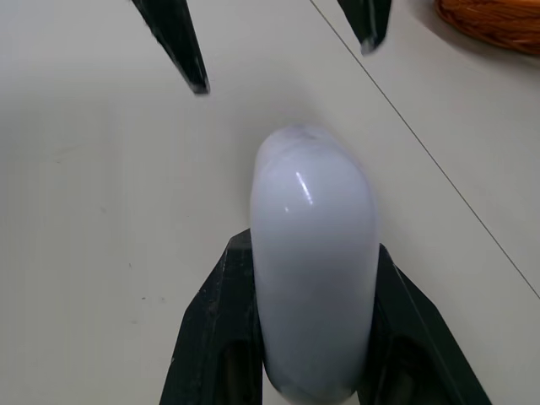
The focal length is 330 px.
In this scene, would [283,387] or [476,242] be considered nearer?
[283,387]

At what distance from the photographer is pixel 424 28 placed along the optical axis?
0.402 m

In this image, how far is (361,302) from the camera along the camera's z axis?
5.9 centimetres

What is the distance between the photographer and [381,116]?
303 mm

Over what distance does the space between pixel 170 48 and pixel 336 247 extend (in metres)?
0.068

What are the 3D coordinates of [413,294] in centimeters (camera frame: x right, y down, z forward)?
(2.8, 1.8, 6.5)

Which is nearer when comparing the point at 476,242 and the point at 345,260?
the point at 345,260

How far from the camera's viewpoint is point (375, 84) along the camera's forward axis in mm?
333

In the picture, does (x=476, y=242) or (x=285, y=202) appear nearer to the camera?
(x=285, y=202)

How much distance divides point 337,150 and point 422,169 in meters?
0.223

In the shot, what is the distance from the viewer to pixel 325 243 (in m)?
0.056

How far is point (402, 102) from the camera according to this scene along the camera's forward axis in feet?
1.025

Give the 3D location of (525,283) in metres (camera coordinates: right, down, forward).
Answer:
(0.169, 0.053, 0.217)

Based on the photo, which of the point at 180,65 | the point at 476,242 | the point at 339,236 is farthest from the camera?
the point at 476,242

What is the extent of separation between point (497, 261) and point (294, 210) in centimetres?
22.5

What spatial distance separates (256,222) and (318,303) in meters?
0.018

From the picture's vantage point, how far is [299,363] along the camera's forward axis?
0.059 m

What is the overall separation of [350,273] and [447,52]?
1.331ft

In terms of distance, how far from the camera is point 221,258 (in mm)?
72

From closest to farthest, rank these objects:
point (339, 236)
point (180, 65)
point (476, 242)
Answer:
1. point (339, 236)
2. point (180, 65)
3. point (476, 242)

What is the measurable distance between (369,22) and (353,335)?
0.073 meters

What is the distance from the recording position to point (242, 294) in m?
0.064

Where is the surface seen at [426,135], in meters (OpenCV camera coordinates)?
(0.134, -0.060, 0.285)
